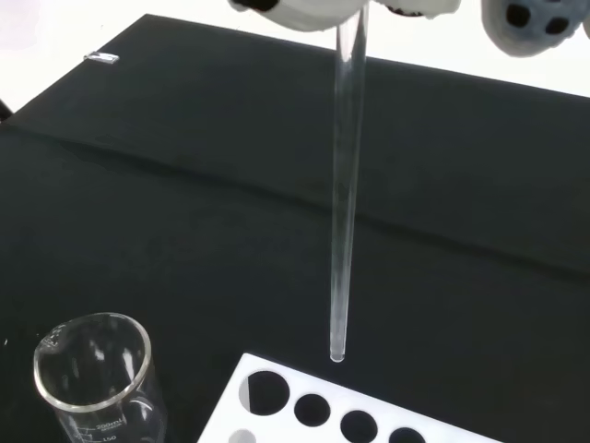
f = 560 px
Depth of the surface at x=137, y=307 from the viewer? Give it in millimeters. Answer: 493 mm, roughly.
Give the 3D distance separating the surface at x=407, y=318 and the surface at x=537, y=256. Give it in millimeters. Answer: Approximately 157 mm.
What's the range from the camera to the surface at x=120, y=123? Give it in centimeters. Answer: Roughly 69.3 cm.
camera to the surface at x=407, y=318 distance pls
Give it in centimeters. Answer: It's about 49.1 cm away.
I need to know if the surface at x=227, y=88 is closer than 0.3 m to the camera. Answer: nope
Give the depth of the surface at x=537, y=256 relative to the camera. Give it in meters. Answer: Looks like 0.547 m.
